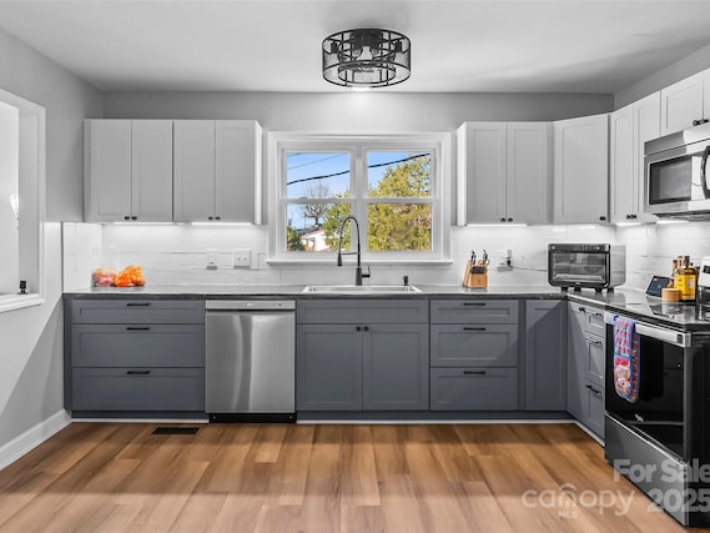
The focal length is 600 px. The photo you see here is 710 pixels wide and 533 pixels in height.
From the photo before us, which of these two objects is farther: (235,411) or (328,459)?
(235,411)

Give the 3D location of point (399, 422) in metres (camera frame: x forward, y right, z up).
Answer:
(3.99, 0.30, -1.04)

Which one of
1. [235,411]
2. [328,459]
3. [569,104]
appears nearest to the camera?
[328,459]

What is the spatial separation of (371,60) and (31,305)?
7.91ft

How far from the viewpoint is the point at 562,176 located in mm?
4272

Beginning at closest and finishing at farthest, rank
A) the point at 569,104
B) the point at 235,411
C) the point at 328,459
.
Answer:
the point at 328,459
the point at 235,411
the point at 569,104

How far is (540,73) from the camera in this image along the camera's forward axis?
409 centimetres

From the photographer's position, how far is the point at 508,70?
4029 millimetres

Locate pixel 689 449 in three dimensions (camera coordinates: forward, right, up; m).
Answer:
(2.51, 1.39, -0.76)

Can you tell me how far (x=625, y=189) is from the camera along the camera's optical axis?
12.8 ft

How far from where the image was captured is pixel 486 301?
3959mm

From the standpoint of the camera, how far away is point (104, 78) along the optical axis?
4219mm

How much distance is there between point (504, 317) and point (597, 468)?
3.67ft

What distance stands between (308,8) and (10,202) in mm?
2184

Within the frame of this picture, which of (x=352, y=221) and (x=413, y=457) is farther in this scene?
(x=352, y=221)

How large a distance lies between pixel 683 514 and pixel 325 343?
218cm

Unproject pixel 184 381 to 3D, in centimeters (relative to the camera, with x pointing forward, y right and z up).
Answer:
(394, -114, -76)

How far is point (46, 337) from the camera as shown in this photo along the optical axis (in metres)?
3.70

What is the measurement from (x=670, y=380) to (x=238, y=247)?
10.2 feet

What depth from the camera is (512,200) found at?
4344 mm

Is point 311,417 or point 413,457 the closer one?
point 413,457

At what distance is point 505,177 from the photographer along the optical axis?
14.2ft

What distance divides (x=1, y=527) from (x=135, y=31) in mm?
2567
